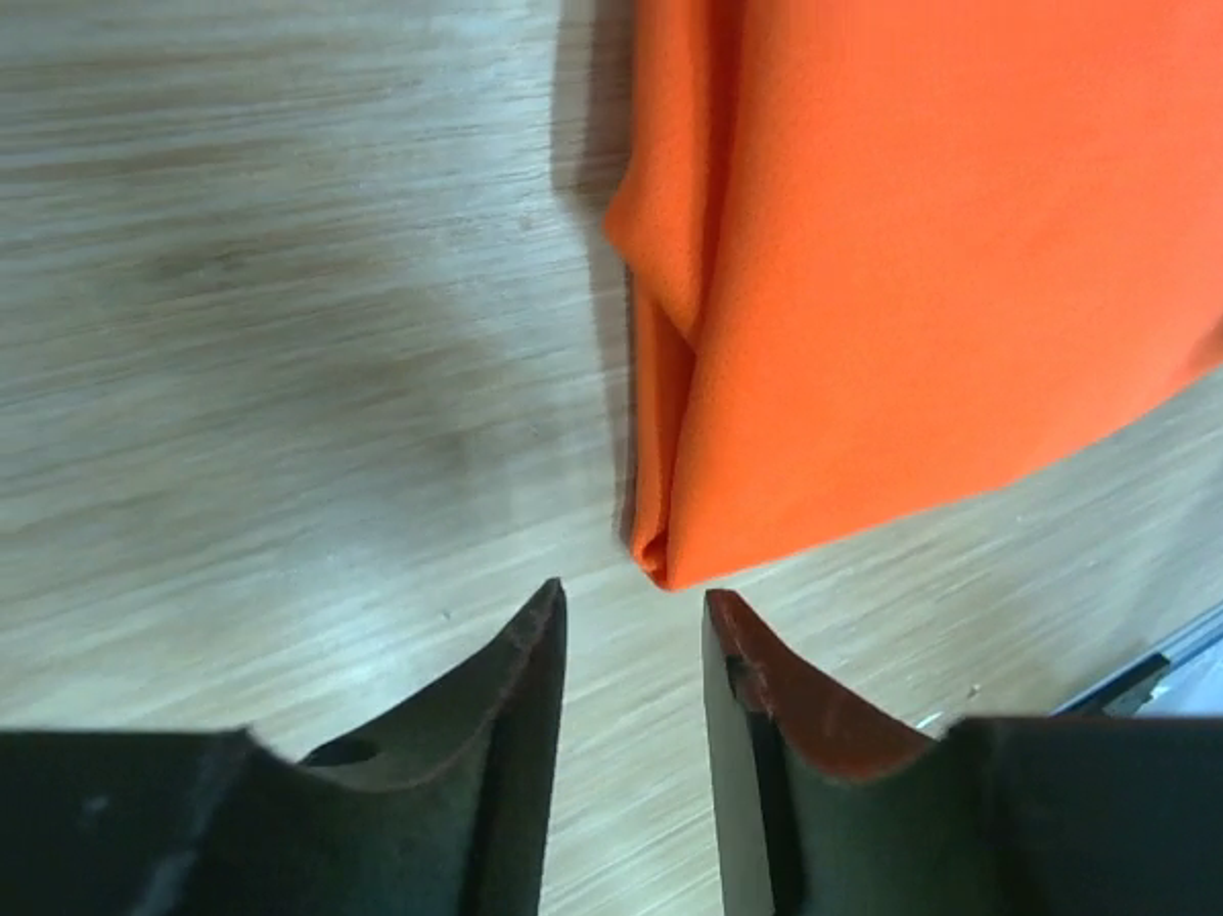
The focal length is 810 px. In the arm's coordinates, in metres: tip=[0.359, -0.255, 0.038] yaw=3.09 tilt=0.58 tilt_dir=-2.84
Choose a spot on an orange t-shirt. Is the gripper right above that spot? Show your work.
Orange t-shirt: at (933, 240)
Going straight down, the gripper lands at: (569, 510)
Error right in the picture: about 0.074 m
Error up in the picture: about 0.049 m
Picture right, in the arm's axes = (cos(yaw), sin(yaw)) = (cos(3.09), sin(3.09)) = (-0.999, 0.052)
Picture up, in the arm's axes = (-sin(yaw), cos(yaw)) = (-0.052, -0.999)
Move = error right * picture right + error up * picture up = 0.074 * (-0.999, 0.052) + 0.049 * (-0.052, -0.999) = (-0.076, -0.045) m
New position = tip + move = (0.359, -0.255) + (-0.076, -0.045) = (0.283, -0.300) m
Distance to move = sqrt((-0.076)^2 + (-0.045)^2) = 0.088 m
Lined up (within 0.02 m)? 0.088 >= 0.02, so no
